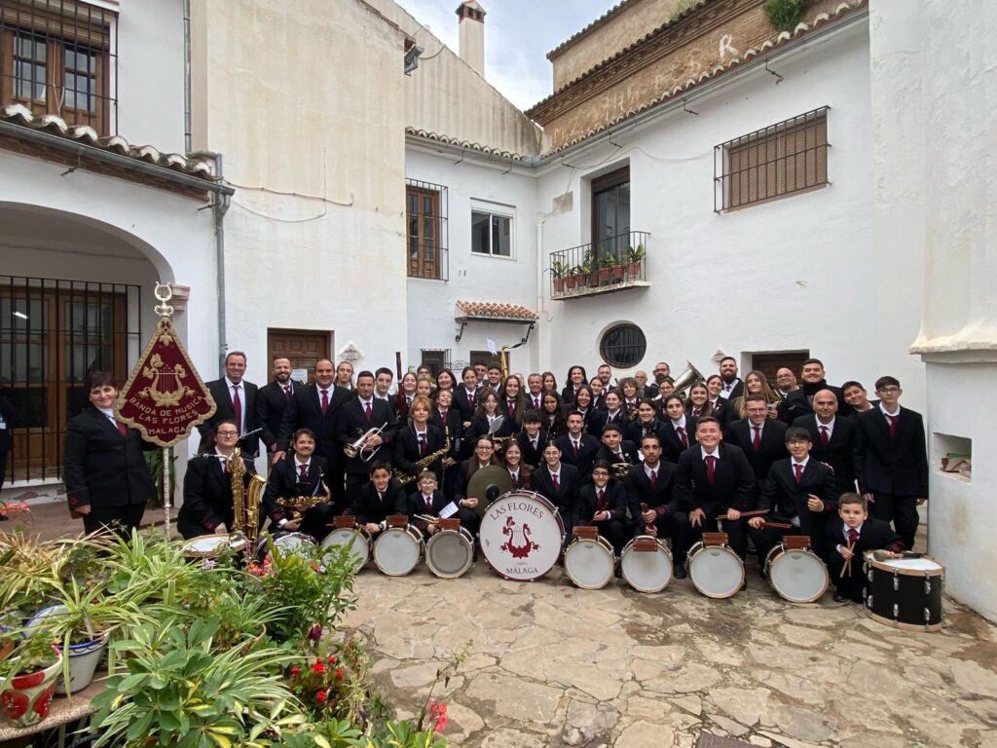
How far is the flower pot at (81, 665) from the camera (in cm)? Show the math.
Edges: (104, 637), (56, 694)
Physical size ~ 29.6 cm
Apparent size = sqrt((104 - 56)**2 + (694 - 637)**2) = 75 px
Focal length ~ 610 px
Depth = focal length * physical size / apparent size = 610 * 29.6 / 75 = 240.7 cm
